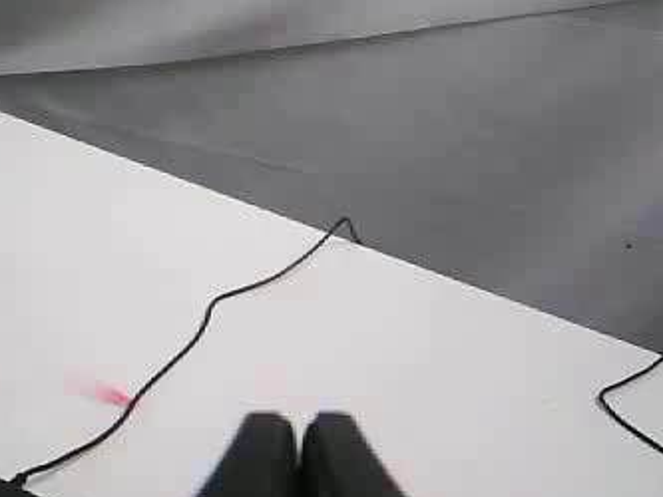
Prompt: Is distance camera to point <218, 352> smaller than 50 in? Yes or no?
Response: yes

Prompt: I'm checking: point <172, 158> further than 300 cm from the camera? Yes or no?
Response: no

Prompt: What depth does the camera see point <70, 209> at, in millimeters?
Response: 651 mm

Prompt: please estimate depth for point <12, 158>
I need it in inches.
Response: 27.6 in

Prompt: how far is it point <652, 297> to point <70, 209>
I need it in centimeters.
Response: 77.3 cm

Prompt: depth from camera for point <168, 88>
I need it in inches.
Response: 48.7 in

